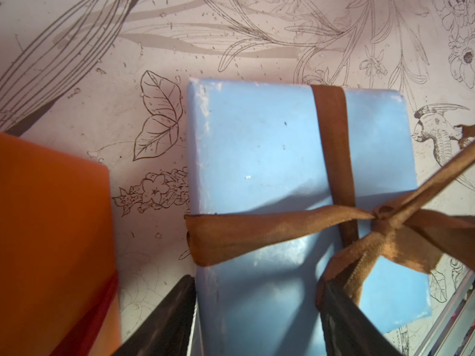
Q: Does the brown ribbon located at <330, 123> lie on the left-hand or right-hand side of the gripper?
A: I'm going with right.
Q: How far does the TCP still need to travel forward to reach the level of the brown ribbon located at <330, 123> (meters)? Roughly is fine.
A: The brown ribbon located at <330, 123> is 0.04 meters ahead.
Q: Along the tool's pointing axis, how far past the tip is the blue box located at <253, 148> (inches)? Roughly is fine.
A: 1 inch along the approach axis.
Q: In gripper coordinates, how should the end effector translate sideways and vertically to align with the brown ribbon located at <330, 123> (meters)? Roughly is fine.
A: To line the gripper up with the brown ribbon located at <330, 123> in its own frame, it should move 0.04 meters to the right and 0.06 meters up.
